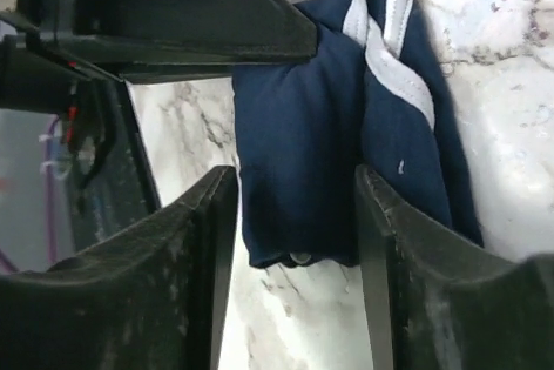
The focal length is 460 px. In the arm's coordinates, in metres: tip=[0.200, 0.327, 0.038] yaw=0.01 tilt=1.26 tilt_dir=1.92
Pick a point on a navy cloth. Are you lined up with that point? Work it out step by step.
Navy cloth: at (323, 149)
Spot straight below the gripper: (296, 177)
Offset right in the image: about 0.010 m
Offset up in the image: about 0.008 m
Image right, in the arm's axes = (cos(yaw), sin(yaw)) = (cos(0.01), sin(0.01)) = (1.000, 0.010)
Image up, in the arm's axes = (-sin(yaw), cos(yaw)) = (-0.010, 1.000)
Move = offset right * image right + offset up * image up = 0.010 * (1.000, 0.010) + 0.008 * (-0.010, 1.000) = (0.010, 0.008) m
New position = tip + move = (0.200, 0.327) + (0.010, 0.008) = (0.210, 0.335) m
Length of the move = sqrt(0.010^2 + 0.008^2) = 0.013 m
Lined up (within 0.02 m)? 0.013 < 0.02, so yes
